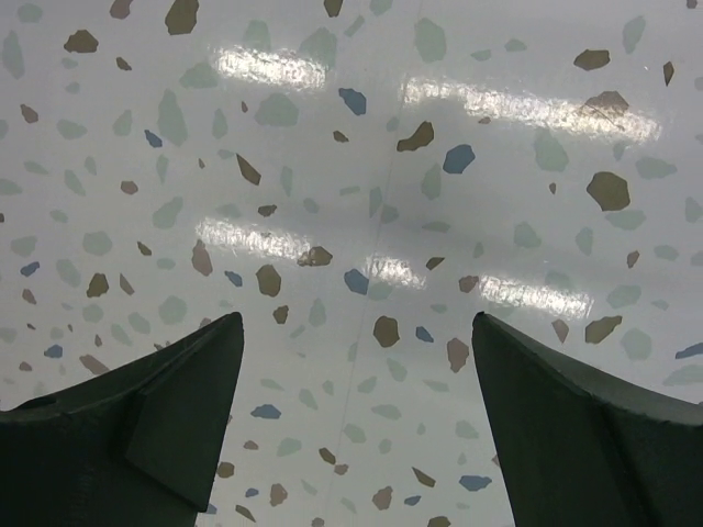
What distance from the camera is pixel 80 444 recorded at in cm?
6.3

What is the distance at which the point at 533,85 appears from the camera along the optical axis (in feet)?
0.62

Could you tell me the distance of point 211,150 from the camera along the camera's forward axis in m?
0.22

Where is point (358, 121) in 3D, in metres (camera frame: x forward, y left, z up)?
(0.207, 0.001, 0.071)

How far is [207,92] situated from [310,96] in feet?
0.17

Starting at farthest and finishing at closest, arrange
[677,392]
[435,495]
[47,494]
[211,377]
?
[435,495] → [677,392] → [211,377] → [47,494]

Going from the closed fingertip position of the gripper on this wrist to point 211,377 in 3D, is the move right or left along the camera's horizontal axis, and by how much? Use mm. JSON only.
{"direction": "left", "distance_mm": 39}

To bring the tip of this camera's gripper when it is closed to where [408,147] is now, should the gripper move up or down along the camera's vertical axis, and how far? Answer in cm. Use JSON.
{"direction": "up", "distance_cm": 7.7}

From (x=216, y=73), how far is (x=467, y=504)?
28.6 centimetres

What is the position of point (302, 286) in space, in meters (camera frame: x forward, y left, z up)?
(0.239, 0.032, -0.009)

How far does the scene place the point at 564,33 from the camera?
0.596 ft

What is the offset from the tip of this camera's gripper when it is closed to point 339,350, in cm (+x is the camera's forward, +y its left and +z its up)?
(9.8, 1.0, -2.8)

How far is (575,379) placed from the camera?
0.09 m

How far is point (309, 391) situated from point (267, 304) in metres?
0.06

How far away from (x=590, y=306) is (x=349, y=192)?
13.5 cm

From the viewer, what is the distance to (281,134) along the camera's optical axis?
21.4 cm

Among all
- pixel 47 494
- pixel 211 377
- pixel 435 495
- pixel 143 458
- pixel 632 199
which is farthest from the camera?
pixel 435 495

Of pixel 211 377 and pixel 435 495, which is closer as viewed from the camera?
pixel 211 377

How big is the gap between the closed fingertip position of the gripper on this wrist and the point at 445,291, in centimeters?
9.0

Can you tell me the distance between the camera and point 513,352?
10.9cm

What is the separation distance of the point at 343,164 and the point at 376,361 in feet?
0.36

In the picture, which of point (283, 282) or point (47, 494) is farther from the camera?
point (283, 282)

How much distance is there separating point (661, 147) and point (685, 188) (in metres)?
0.02

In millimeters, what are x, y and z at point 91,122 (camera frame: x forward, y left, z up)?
(228, 143, 79)

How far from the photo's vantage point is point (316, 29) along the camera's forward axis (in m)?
0.20

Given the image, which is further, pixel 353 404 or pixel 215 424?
pixel 353 404

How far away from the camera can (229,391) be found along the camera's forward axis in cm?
13.1
